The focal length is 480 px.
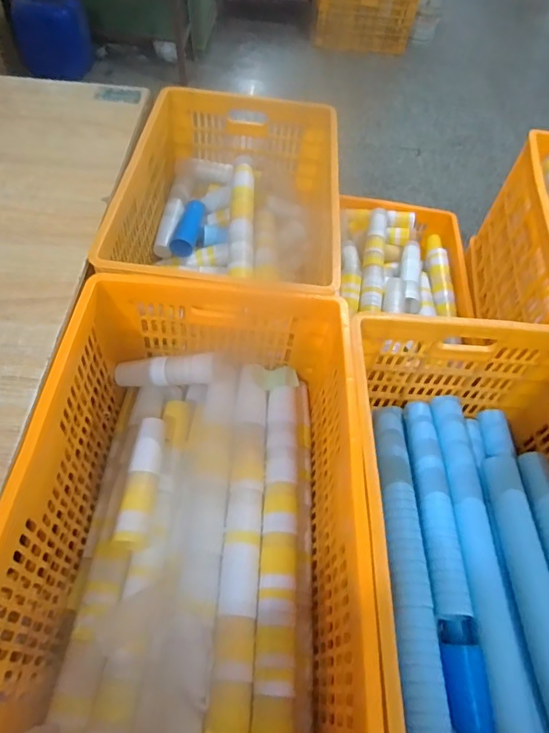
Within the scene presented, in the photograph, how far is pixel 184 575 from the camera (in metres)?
0.847

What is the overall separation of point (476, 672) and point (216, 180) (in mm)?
1186

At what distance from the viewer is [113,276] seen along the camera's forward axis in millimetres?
809

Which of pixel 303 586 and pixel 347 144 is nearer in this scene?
pixel 303 586

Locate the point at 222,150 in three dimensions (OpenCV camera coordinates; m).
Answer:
(-0.146, -0.611, 1.252)

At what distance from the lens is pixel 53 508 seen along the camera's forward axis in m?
0.769

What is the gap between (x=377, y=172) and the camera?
2165mm

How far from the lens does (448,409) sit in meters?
1.036

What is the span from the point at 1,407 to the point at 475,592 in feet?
2.608

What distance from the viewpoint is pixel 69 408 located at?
2.523ft

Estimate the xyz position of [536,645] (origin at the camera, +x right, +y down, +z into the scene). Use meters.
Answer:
(0.412, 0.424, 0.861)

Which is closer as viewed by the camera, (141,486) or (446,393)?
(141,486)

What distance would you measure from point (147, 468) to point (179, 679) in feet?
0.991

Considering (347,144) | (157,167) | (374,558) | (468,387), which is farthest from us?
(347,144)

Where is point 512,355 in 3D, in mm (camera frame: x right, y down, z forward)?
(437, -31, 905)

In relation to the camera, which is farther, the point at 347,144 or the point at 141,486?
the point at 347,144

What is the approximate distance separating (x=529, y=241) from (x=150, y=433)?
92.8 cm

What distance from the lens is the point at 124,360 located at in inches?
37.71

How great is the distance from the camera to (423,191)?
7.002 ft

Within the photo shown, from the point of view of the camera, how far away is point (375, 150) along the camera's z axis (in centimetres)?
224.3

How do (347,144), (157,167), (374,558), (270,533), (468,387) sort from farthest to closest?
1. (347,144)
2. (157,167)
3. (468,387)
4. (270,533)
5. (374,558)

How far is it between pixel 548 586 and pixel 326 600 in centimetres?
38.0

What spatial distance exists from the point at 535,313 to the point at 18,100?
4.164 ft
